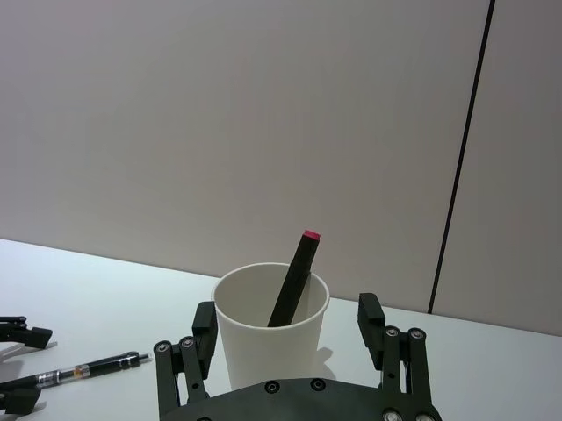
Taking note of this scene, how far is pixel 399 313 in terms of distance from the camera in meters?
0.412

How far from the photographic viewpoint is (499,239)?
360 millimetres

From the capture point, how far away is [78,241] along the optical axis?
0.537 m

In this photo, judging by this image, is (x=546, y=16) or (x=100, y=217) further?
(x=100, y=217)

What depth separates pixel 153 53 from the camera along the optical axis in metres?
0.402

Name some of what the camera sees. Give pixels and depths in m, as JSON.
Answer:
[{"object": "cup", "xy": [270, 330], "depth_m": 0.220}]

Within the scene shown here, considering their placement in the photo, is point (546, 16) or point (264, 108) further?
point (264, 108)

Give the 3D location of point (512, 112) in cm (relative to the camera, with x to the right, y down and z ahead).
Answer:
(21.8, -9.2, 32.0)

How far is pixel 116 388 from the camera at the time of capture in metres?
0.318

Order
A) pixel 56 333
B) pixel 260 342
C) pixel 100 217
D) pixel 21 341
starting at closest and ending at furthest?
pixel 260 342
pixel 21 341
pixel 56 333
pixel 100 217

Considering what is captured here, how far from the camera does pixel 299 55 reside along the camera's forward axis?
1.176 feet

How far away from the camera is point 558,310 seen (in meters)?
0.366

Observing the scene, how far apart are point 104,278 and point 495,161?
49.9cm

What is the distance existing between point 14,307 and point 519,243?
58.0 cm

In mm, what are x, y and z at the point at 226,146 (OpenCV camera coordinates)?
(-64, -78, 416)

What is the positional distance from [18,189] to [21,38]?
226 millimetres

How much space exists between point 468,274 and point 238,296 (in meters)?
0.263

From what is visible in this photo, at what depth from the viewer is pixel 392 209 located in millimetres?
383
